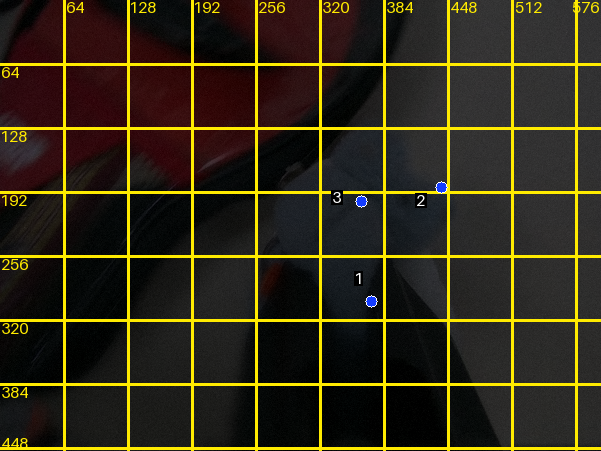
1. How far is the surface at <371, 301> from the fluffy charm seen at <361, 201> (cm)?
2.2 centimetres
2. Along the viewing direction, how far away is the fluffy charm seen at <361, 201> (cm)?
7.9 centimetres
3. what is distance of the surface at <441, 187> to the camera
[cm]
8.8 centimetres
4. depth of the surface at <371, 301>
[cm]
6.8 centimetres
